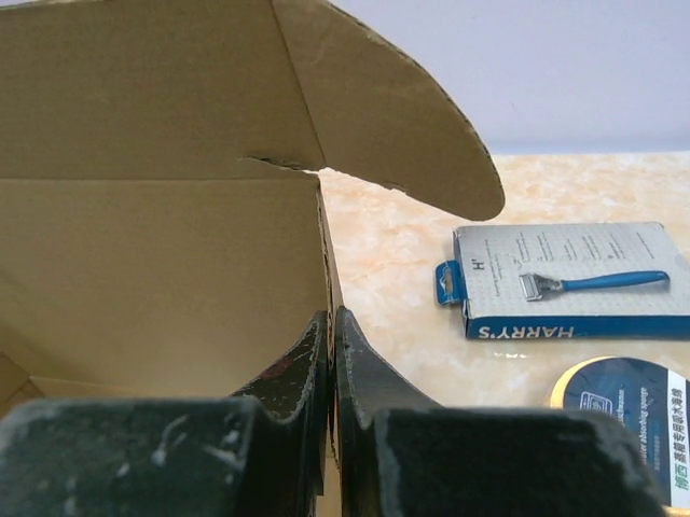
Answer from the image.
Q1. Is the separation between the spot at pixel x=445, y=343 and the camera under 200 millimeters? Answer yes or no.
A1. No.

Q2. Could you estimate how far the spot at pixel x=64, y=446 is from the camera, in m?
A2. 0.031 meters.

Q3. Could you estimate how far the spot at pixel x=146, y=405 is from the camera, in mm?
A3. 33 millimeters.

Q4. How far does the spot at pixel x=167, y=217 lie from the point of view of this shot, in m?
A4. 0.168 meters.

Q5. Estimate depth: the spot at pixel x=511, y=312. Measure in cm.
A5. 33.8 centimeters.

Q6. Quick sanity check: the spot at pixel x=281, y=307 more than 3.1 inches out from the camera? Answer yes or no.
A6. Yes.

